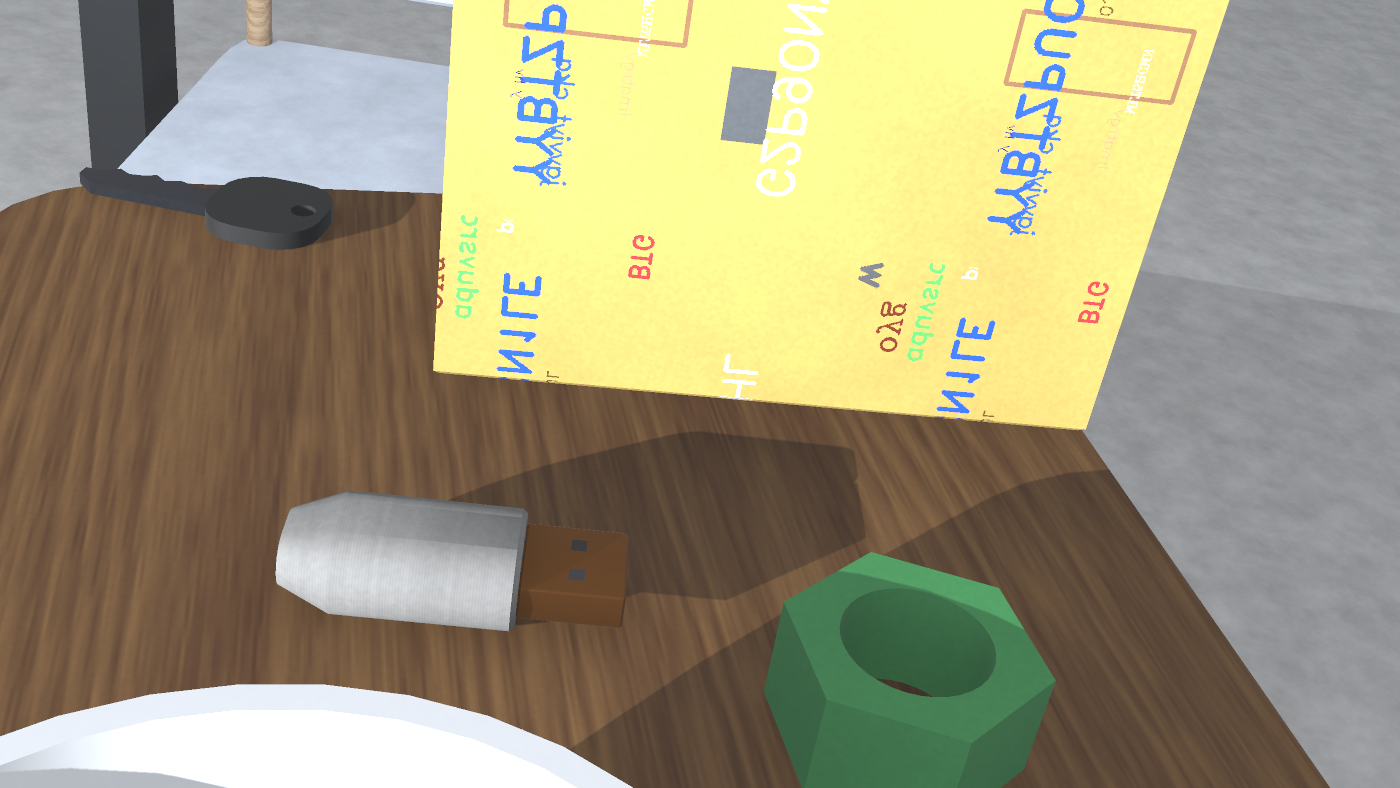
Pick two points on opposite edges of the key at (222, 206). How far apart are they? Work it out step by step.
Physical size ≈ 4.0 cm
Edges: (87, 190), (331, 220)
Size in the image = √((331 − 87)² + (220 − 190)²) = 246 px
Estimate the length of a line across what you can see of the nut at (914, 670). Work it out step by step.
Physical size ≈ 3.0 cm
Edges: (768, 670), (1049, 670)
Size in the image = 1049 − 768 = 281 px
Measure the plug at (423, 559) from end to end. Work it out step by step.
Physical size ≈ 3.9 cm
Edges: (278, 546), (626, 579)
Size in the image = √((626 − 278)² + (579 − 546)²) = 350 px
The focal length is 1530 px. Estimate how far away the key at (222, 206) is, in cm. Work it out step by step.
Distance from the camera = focal length × physical size ÷ size in the image = 1530 × 4.0 ÷ 246 = 24.9 cm
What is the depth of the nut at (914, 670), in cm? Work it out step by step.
Distance from the camera = focal length × physical size ÷ size in the image = 1530 × 3.0 ÷ 281 = 16.3 cm
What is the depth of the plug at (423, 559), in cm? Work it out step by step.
Distance from the camera = focal length × physical size ÷ size in the image = 1530 × 3.9 ÷ 350 = 17.0 cm
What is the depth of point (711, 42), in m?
0.192
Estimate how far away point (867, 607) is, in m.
0.169
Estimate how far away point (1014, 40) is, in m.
0.194
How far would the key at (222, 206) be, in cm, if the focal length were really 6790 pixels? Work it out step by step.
Distance from the camera = focal length × physical size ÷ size in the image = 6790 × 4.0 ÷ 246 = 110.4 cm
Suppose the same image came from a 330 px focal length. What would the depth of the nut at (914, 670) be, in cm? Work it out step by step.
Distance from the camera = focal length × physical size ÷ size in the image = 330 × 3.0 ÷ 281 = 3.5 cm
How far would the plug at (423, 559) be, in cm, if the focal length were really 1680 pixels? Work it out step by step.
Distance from the camera = focal length × physical size ÷ size in the image = 1680 × 3.9 ÷ 350 = 18.7 cm
